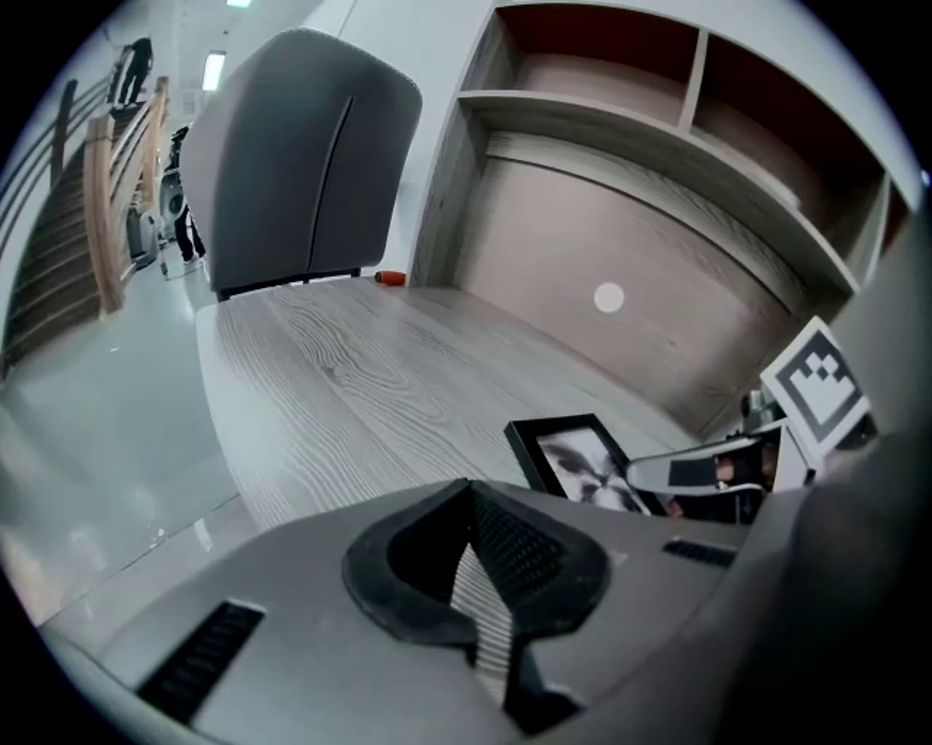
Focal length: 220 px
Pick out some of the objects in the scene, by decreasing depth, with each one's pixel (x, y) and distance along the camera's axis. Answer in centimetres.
- red object: [383, 277], 34.5 cm
- black picture frame: [523, 437], 16.7 cm

